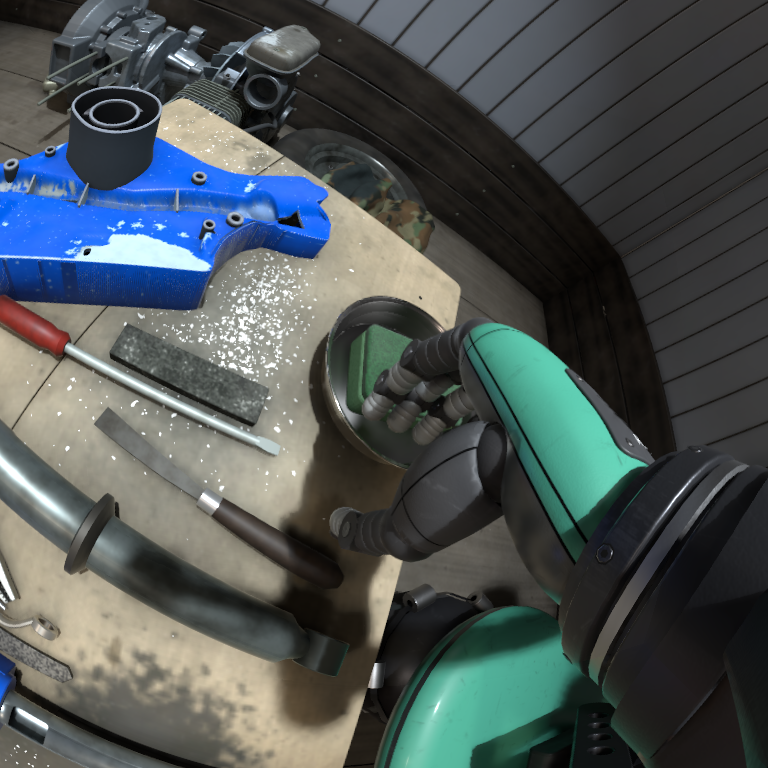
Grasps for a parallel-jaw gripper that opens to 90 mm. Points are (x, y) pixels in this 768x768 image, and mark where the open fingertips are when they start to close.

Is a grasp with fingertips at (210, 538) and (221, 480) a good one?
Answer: Yes

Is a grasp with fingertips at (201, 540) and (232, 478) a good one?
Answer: Yes

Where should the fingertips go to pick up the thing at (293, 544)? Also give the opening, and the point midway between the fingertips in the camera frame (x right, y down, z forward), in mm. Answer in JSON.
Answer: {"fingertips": [[206, 535], [235, 487]], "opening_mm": 37, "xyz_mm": [-103, 80, 218]}

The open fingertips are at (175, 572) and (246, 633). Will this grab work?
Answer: No

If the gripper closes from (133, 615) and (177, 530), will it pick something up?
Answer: Yes

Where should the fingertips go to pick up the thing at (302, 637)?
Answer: [[194, 644], [228, 564]]

